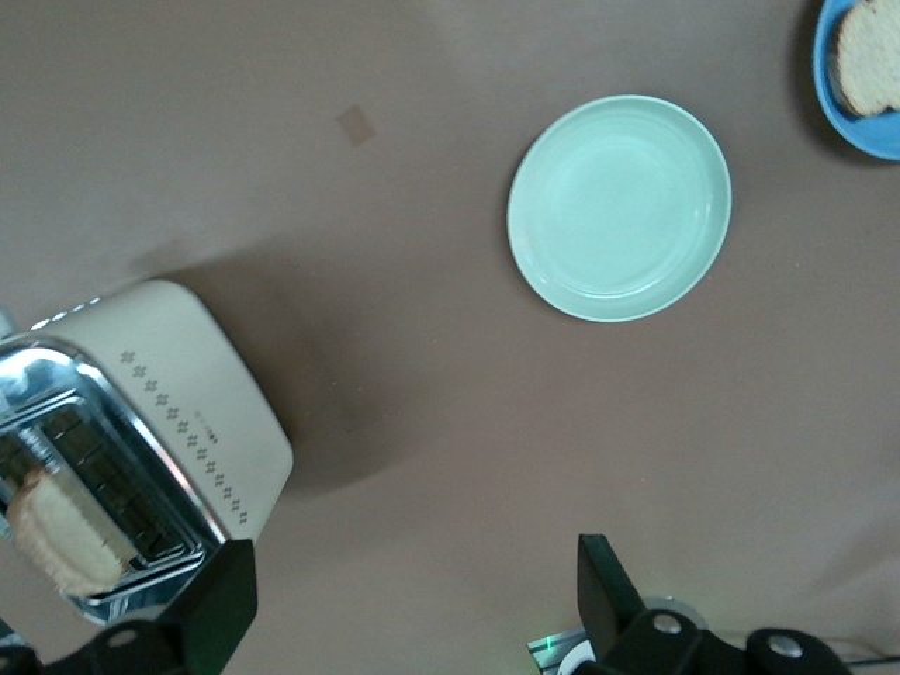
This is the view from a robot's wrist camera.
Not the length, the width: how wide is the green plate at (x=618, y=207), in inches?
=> roughly 7.9 inches
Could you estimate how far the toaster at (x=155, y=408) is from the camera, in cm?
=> roughly 40.2 centimetres
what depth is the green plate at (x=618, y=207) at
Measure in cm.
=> roughly 49.9 centimetres
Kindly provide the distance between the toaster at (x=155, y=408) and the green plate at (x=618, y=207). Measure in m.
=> roughly 0.422 metres
